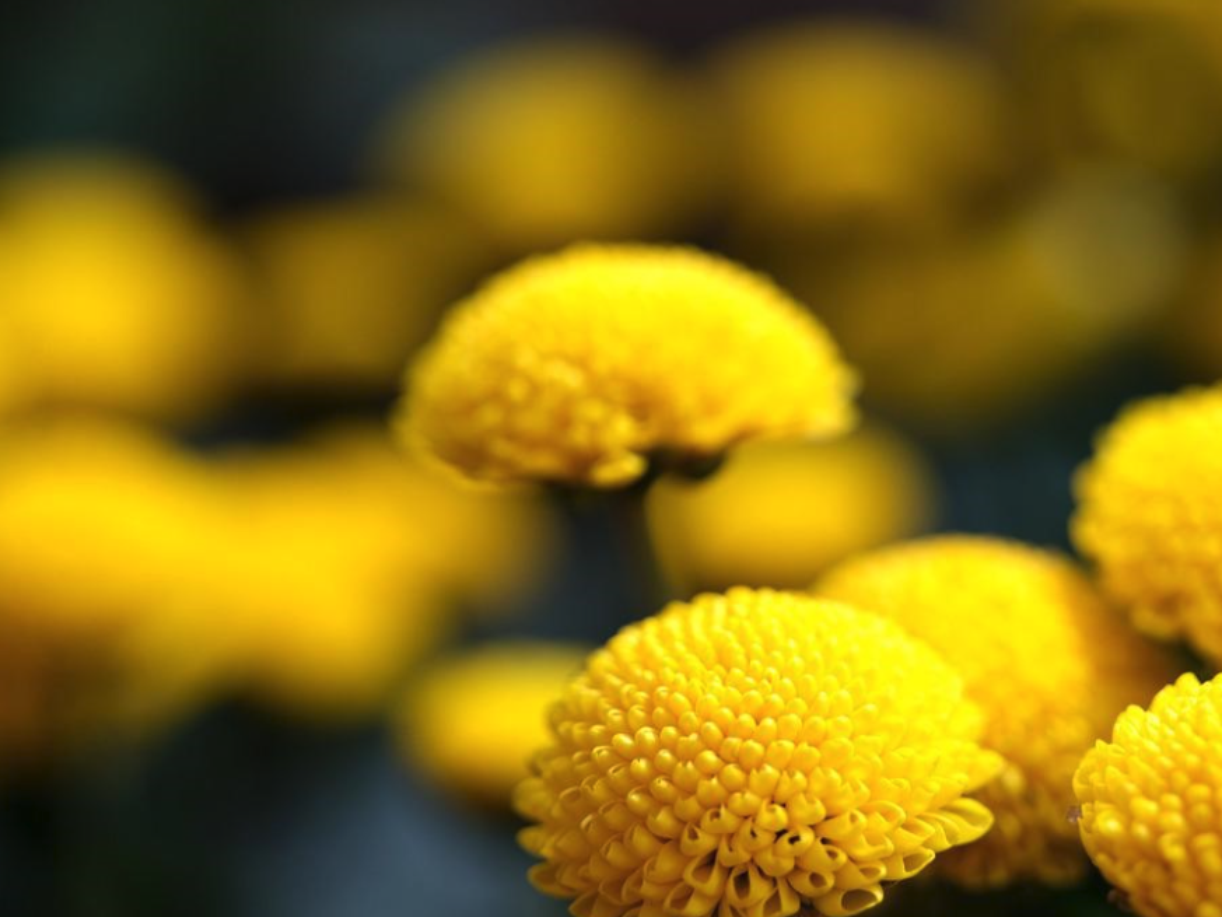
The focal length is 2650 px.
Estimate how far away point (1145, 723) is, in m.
0.196
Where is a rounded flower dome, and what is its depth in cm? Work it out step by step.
Location: (750, 773)
Edges: (524, 830), (977, 720)
Span in the image = √((977 - 524)² + (830 - 720)²) = 466 px
True span ≈ 3.5 cm
Distance = focal length · true span / span in the image = 2650 · 3.5 / 466 = 19.9 cm
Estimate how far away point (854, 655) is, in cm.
20.2
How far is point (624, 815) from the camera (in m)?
0.199
